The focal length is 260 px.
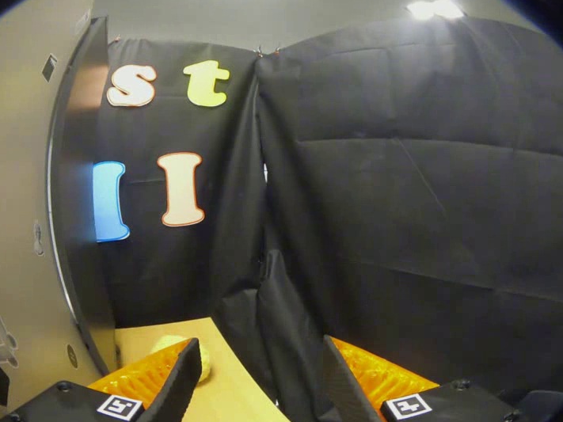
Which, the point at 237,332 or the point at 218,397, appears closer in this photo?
the point at 218,397

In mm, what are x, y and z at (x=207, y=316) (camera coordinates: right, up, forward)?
(-319, -513, 973)

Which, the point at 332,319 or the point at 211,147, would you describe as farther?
the point at 211,147

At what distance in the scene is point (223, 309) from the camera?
38.39 inches

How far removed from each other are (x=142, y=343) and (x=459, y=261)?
3.040 ft

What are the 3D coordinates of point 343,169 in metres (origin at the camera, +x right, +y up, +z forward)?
(0.166, 0.130, 0.662)

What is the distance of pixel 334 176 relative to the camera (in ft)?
2.227

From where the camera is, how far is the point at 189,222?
2.987ft

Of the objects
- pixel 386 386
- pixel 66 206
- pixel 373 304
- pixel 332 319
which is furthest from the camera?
pixel 332 319

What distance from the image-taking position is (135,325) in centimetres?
78.9

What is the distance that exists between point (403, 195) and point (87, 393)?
0.623 meters

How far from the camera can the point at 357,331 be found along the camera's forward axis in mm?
629

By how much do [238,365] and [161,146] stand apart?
869mm

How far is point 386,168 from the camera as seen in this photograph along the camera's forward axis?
1.880 ft

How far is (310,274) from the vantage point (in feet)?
2.499

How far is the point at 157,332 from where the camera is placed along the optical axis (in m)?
0.707

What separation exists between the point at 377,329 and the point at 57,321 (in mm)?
706
